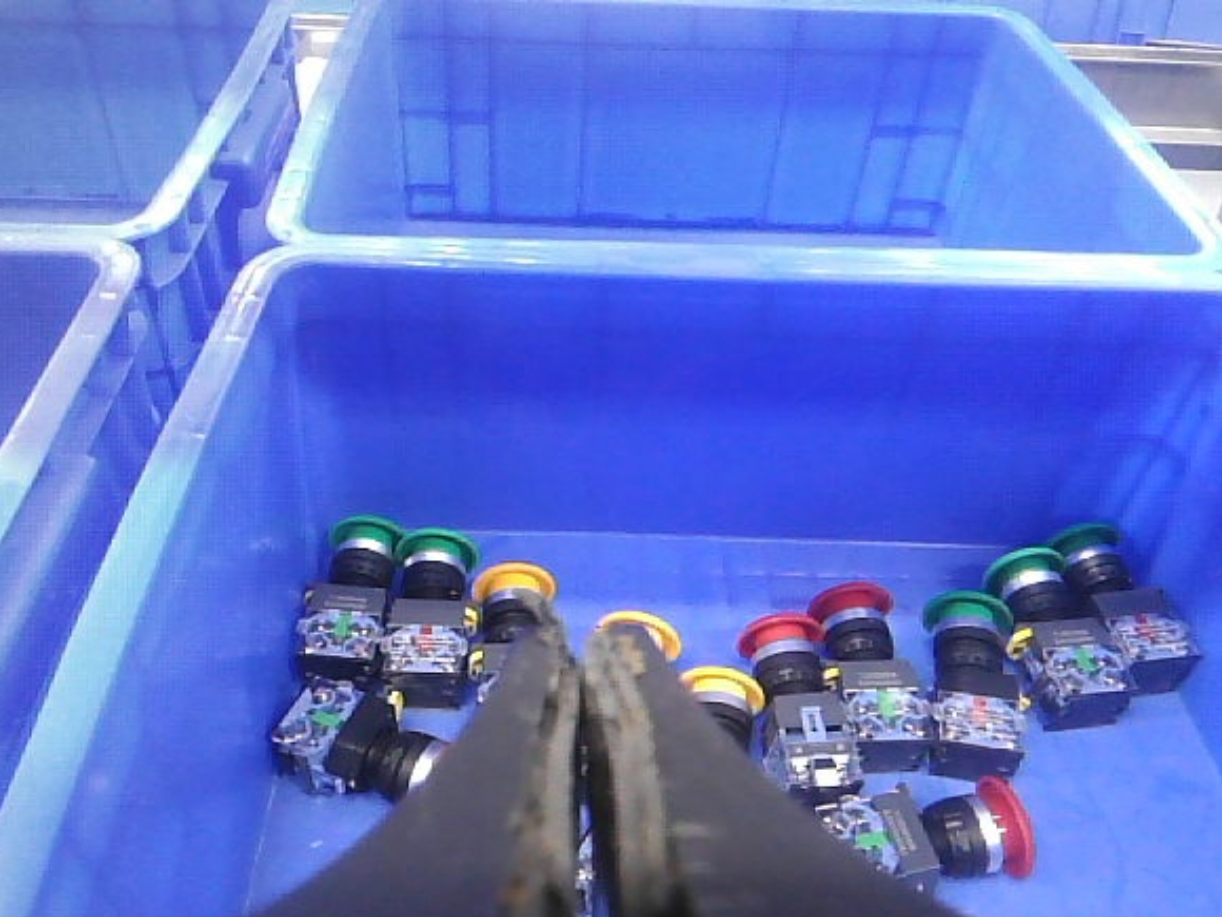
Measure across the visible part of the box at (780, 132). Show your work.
Actual span ≈ 42.5 cm
Edges: (304, 123), (1140, 139)
Span in the image = sqrt((1140 - 304)^2 + (139 - 123)^2) = 836 px
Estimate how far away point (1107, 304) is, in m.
0.437
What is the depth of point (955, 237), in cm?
71.9
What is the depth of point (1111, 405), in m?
0.473
